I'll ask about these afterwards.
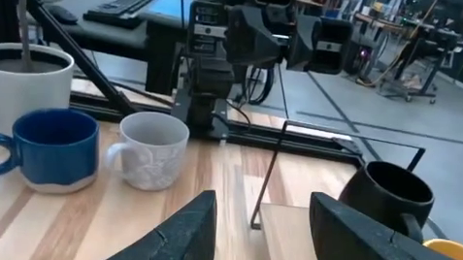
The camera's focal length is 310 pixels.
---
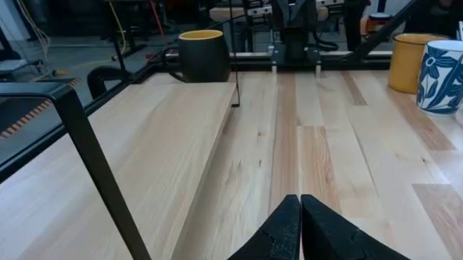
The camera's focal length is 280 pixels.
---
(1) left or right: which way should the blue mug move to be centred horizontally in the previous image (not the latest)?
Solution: right
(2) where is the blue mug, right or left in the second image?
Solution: right
